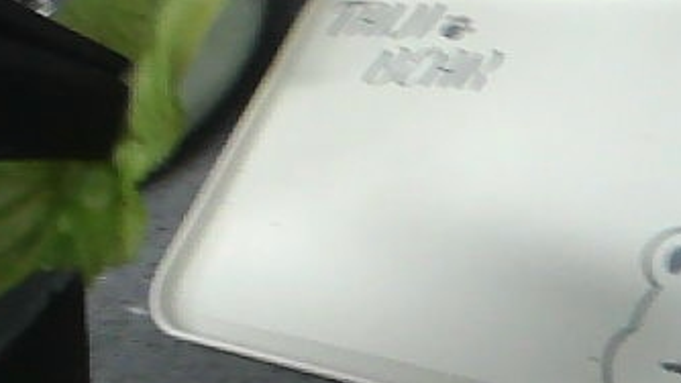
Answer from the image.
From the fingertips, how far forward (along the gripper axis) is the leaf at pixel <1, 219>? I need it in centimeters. Roughly 12.4 cm
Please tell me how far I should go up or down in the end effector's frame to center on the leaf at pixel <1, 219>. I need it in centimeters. Down: 4.8 cm
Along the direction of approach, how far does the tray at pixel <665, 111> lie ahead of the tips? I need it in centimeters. Roughly 36.0 cm
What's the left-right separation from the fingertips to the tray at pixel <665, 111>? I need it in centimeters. Right: 13.6 cm
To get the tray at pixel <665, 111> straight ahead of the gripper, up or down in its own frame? Down
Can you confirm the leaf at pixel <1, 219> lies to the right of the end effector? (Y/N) N
